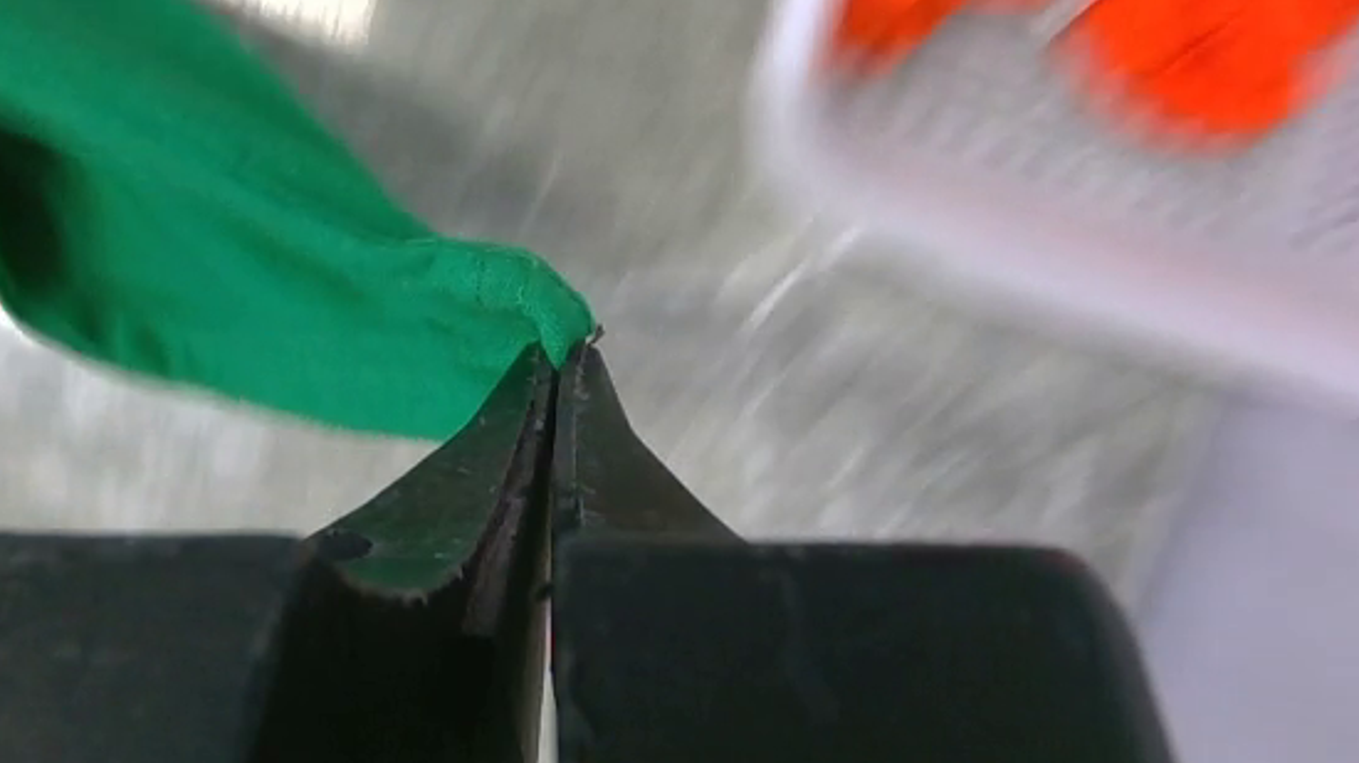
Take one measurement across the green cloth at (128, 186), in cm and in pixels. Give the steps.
True span ≈ 13.1 cm
Edge pixels: (50, 339), (213, 20)
Span in pixels = √((213 − 50)² + (339 − 20)²) = 358 px
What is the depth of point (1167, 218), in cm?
37.1
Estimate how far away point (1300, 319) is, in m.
0.304
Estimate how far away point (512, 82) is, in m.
0.363
